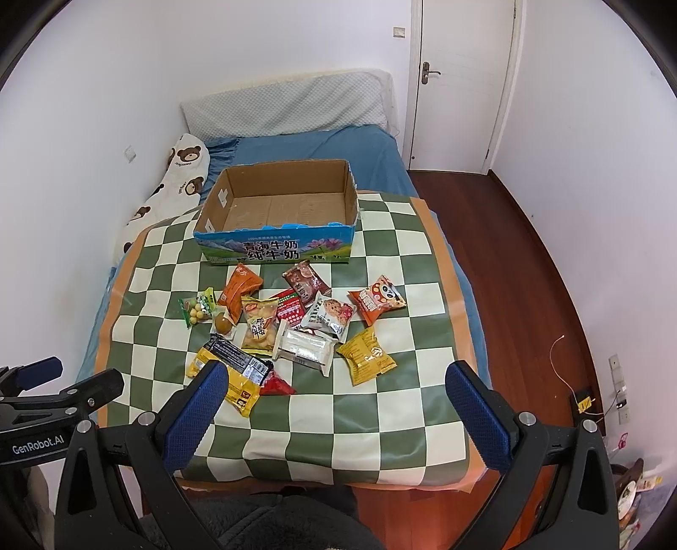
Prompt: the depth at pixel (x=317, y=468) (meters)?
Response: It's 0.37m away.

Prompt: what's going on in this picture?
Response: a robot's black grippers are in front of a bed covered with a checkered cloth, with a bunch of snack packets and an open cardboard box on it.

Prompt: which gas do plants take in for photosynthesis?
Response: carbon dioxide

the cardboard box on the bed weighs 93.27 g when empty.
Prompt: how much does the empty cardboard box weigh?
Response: the empty cardboard box weighs 93.27 g.

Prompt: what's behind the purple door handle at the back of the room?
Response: the door handle isn't purple, it's a dark metallic color, and the door is closed so you can't see behind it.

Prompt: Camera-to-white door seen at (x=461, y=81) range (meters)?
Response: 1.33m or so.

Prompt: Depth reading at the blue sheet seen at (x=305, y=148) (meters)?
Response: Somewhere near 1.48m.

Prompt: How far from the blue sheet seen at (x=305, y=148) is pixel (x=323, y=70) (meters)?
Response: Approximately 0.62m.

